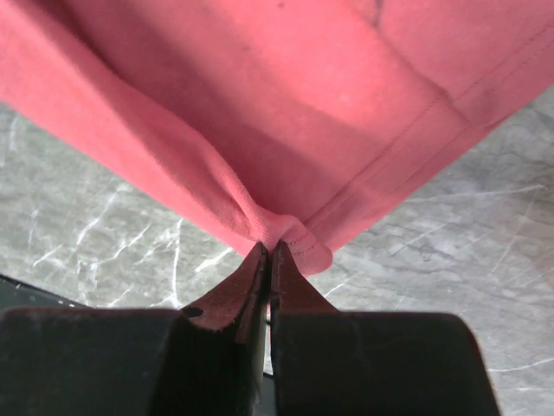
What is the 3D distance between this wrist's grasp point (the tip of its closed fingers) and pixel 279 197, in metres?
0.05

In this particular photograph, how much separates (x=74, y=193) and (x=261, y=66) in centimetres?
16.5

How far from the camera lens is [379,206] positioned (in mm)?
191

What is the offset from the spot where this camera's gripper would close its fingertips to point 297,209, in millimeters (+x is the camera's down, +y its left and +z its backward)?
(-17, -13, -45)

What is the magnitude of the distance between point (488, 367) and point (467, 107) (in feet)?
0.73

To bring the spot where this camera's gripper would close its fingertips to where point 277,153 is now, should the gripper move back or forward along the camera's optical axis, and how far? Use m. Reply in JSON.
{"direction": "forward", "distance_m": 0.035}

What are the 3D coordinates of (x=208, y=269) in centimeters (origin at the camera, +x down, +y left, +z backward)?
(4.7, 5.7, -25.6)

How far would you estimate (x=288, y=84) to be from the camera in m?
0.16

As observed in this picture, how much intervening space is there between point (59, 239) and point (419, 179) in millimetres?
267

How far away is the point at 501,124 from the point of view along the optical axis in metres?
0.16

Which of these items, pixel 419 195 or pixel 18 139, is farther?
pixel 18 139

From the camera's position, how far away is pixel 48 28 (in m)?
0.16

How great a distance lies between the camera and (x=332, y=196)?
18.7cm

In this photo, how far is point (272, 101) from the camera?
17.1 centimetres

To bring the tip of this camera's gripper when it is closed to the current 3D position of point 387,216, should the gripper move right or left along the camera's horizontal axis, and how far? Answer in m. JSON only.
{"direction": "right", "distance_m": 0.067}

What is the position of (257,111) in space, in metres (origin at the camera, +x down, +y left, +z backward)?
(-0.049, 0.014, -0.175)

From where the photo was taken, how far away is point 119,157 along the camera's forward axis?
20.1 cm

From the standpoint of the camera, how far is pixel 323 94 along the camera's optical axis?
0.538 feet

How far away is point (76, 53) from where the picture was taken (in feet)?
0.53

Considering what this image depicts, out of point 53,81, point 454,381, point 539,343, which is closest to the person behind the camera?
point 454,381

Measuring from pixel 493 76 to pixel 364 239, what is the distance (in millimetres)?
112

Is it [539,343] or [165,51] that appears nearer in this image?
[165,51]

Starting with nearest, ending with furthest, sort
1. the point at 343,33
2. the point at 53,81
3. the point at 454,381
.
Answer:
1. the point at 454,381
2. the point at 343,33
3. the point at 53,81

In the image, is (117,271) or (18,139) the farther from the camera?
(117,271)

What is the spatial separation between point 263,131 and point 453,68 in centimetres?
9.2

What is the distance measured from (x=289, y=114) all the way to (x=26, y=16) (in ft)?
0.42

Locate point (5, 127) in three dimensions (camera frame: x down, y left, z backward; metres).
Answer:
(-0.050, 0.176, -0.213)
